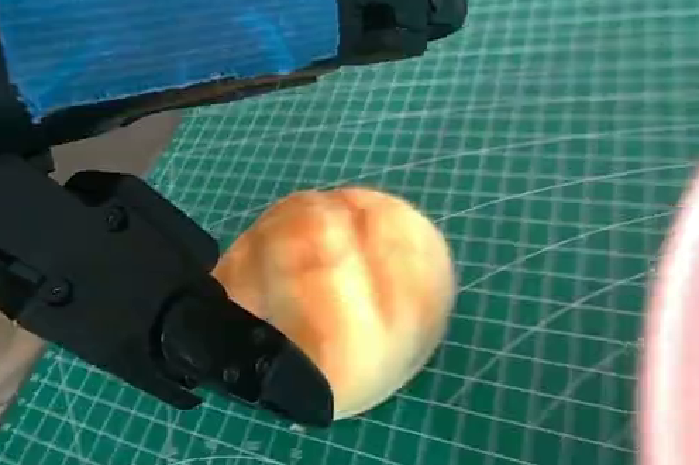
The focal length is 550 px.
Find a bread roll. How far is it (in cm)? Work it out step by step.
Location: (344, 267)
Edge pixels: (280, 200), (422, 365)
Size in the image = √((422 − 280)² + (365 − 200)²) = 218 px
Actual size ≈ 6.8 cm
Depth = focal length × actual size ÷ size in the image = 550 × 6.8 ÷ 218 = 17.2 cm
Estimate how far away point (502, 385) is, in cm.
17.1
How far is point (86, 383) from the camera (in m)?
0.221
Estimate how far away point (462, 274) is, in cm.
19.8
